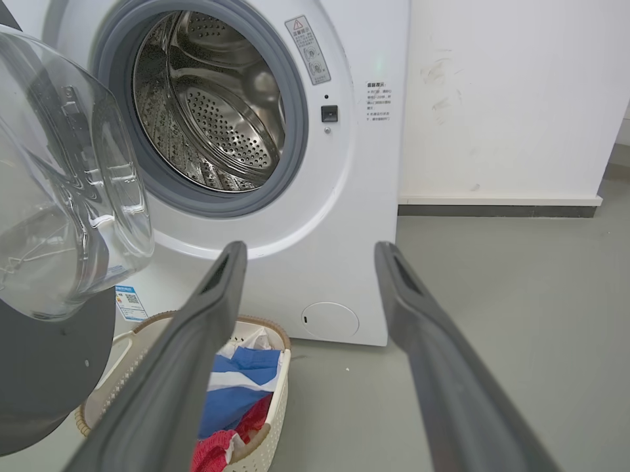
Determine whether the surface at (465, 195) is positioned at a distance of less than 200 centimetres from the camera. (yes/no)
yes
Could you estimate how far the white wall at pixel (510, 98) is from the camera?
about 91.3 centimetres
